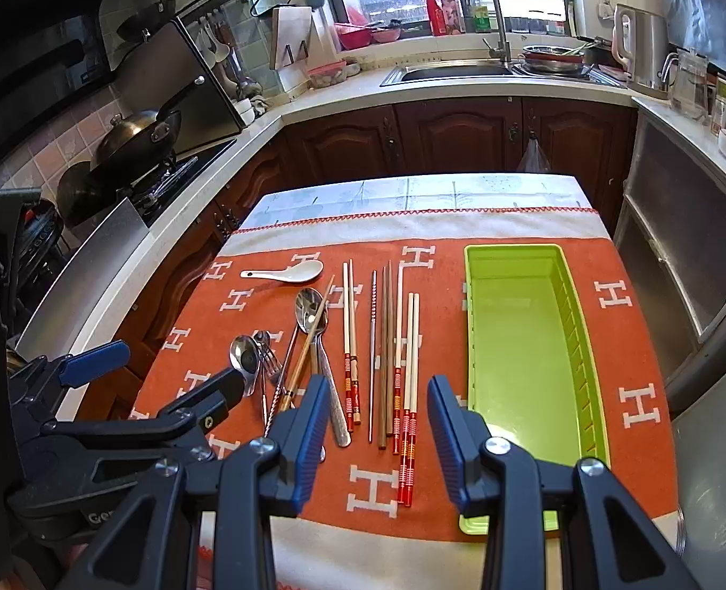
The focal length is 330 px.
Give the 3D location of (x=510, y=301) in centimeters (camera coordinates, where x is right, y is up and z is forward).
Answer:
(17.0, -0.7, 35.0)

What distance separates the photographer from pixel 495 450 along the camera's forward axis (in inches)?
2.87

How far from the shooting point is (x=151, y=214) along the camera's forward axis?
1.943 feet

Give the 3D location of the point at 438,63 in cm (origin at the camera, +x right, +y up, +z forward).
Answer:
(29.4, 94.8, 105.5)

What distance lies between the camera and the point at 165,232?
51.8 cm

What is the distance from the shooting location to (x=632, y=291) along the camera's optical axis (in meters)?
0.308

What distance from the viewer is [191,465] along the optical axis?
74 mm

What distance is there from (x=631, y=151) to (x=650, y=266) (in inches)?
14.38

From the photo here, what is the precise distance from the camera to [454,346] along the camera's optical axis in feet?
1.093

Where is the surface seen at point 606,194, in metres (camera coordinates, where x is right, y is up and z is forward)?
(0.798, 0.338, 0.817)

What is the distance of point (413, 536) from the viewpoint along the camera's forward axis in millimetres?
214

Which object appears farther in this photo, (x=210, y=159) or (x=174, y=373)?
(x=210, y=159)

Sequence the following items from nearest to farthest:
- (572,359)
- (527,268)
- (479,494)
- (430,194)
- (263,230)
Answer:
(479,494)
(572,359)
(527,268)
(430,194)
(263,230)

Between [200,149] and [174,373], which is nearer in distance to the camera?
[174,373]

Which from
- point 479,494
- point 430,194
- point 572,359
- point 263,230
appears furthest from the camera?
point 263,230

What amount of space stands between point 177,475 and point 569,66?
122.3 centimetres

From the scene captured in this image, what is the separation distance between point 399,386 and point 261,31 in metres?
1.161

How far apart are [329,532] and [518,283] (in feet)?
1.118

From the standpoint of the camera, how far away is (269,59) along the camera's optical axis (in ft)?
2.875

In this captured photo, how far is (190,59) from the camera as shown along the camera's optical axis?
63.3cm

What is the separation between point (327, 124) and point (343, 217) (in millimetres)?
518

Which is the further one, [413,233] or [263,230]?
[263,230]

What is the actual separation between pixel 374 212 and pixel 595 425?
1.465 ft
